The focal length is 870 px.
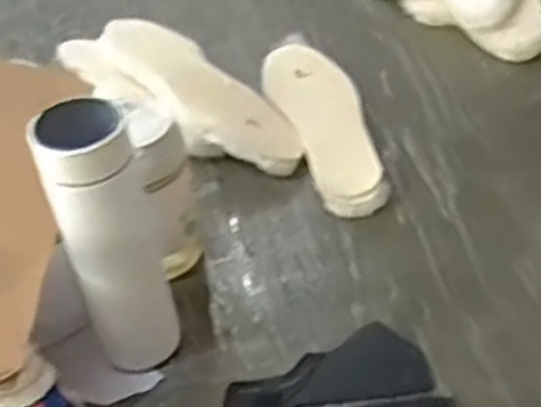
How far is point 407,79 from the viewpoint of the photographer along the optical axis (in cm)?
95.4

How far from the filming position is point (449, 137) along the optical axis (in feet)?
2.884

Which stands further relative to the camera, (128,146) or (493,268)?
(493,268)

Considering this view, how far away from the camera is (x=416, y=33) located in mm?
1012

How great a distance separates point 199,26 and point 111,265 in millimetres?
512

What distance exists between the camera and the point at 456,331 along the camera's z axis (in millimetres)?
705

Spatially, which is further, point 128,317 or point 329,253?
point 329,253

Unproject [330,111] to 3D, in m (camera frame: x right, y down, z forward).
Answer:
(0.062, -0.095, 0.891)

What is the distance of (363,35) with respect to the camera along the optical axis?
1010 mm

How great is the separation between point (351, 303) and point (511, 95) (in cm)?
33.1

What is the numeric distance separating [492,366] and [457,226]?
0.530 feet

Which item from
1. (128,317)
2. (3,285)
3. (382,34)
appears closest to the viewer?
(3,285)

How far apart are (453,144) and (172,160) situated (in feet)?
1.015

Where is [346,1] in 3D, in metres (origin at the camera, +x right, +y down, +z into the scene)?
(0.094, -0.248, 1.064)

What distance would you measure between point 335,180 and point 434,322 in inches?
7.20

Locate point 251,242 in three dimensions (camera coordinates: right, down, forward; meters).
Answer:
(-0.018, 0.035, 0.794)

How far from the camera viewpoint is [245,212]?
0.828 metres

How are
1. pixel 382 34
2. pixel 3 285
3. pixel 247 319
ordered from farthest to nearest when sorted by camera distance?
pixel 382 34 > pixel 247 319 > pixel 3 285

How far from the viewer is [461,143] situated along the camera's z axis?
87.0 cm

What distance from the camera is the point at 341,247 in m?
0.784

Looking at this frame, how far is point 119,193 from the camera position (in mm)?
594

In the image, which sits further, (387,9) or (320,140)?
(387,9)

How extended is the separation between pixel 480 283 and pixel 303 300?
154 millimetres
